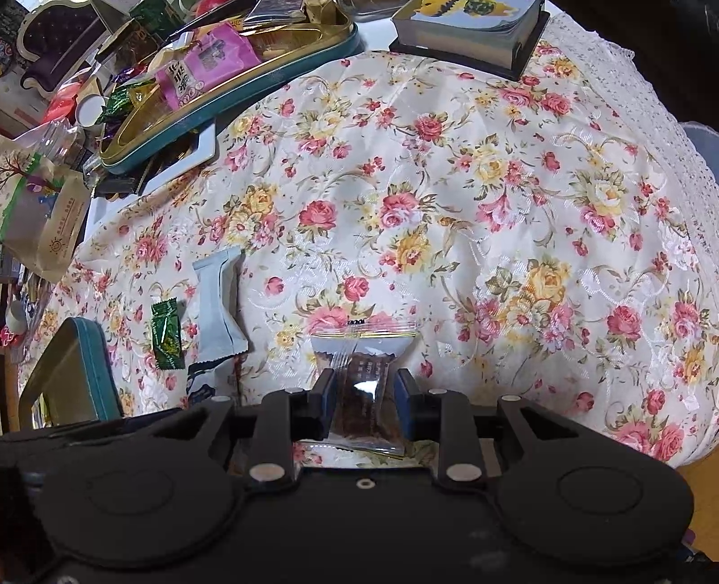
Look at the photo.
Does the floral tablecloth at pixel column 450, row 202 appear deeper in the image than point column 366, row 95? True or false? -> false
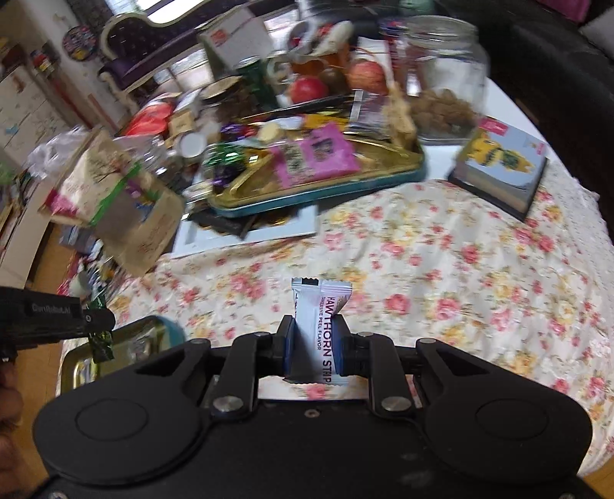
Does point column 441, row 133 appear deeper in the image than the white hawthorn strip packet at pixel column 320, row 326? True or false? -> true
